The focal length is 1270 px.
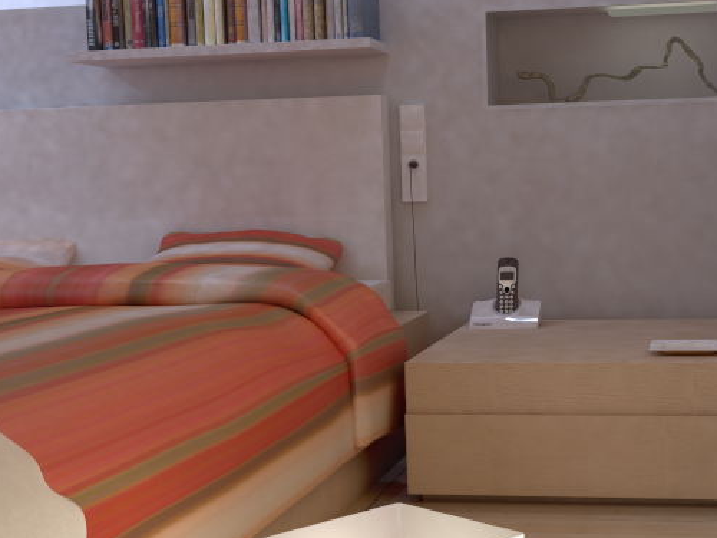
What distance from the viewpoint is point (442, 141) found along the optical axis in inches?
150

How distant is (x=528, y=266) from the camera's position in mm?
3757

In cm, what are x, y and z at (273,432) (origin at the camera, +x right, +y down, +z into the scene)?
(-15, 29, 224)

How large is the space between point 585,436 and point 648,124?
3.94ft

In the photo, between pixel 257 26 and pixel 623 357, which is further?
pixel 257 26

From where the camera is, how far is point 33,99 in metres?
4.14

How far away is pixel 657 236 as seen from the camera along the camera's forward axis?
12.0 feet

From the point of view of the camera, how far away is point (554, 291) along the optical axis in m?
3.74

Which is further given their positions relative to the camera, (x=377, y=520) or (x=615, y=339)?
(x=615, y=339)

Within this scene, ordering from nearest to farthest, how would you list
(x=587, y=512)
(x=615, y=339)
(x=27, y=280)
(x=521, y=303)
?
(x=587, y=512)
(x=27, y=280)
(x=615, y=339)
(x=521, y=303)

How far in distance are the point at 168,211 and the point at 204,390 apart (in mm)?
1929

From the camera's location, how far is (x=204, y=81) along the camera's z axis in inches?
157

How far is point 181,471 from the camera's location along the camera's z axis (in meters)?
1.87

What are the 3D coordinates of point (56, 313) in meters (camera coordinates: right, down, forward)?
(-0.60, 0.09, 2.60)

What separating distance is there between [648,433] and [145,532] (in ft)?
4.53

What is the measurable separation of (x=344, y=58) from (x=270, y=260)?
28.4 inches

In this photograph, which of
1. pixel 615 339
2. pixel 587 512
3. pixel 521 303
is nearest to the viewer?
pixel 587 512

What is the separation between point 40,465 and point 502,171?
238 cm

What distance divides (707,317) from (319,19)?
55.5 inches

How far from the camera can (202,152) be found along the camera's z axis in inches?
153

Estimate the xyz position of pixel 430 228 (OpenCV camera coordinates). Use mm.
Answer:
(219, -120, 3830)

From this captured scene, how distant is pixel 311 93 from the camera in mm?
3896

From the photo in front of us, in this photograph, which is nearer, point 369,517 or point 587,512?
point 369,517
